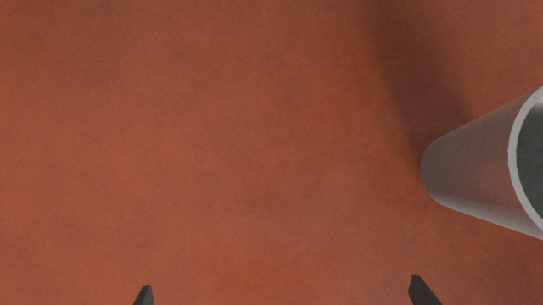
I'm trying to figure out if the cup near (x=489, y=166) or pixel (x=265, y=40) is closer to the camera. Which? cup near (x=489, y=166)
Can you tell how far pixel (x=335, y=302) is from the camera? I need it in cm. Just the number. 19.2
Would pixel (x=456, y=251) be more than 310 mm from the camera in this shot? no
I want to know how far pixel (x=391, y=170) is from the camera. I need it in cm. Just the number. 20.1
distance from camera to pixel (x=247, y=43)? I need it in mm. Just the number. 206
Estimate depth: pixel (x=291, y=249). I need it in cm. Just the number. 19.5
